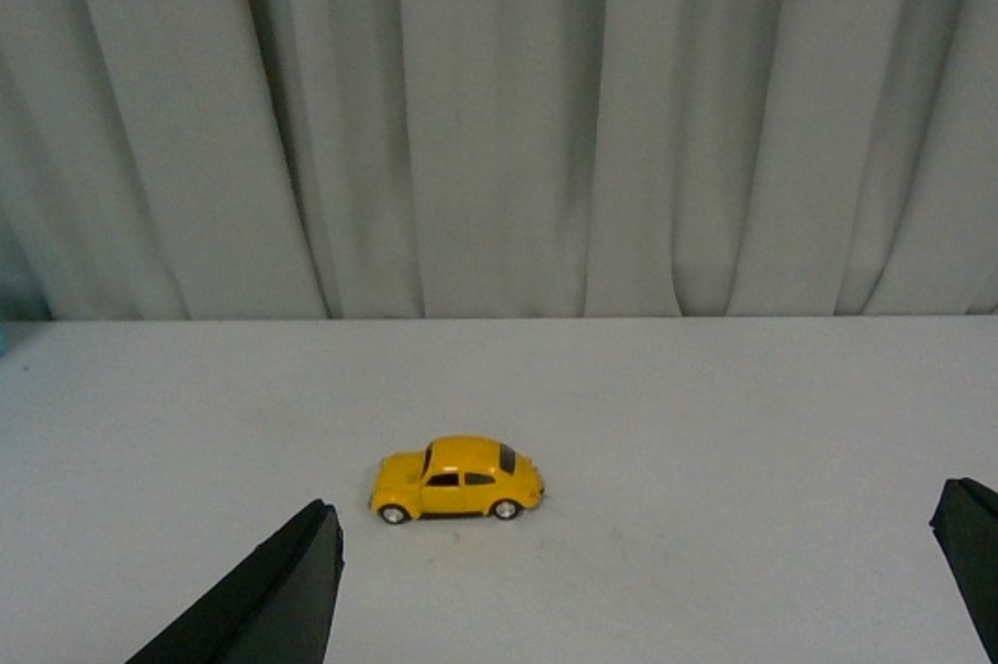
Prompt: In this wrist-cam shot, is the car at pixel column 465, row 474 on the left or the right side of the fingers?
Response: left

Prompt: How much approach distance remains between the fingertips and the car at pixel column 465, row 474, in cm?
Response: 25.2cm

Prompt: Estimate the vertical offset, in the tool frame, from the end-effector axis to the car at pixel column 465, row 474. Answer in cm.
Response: down by 21.0cm

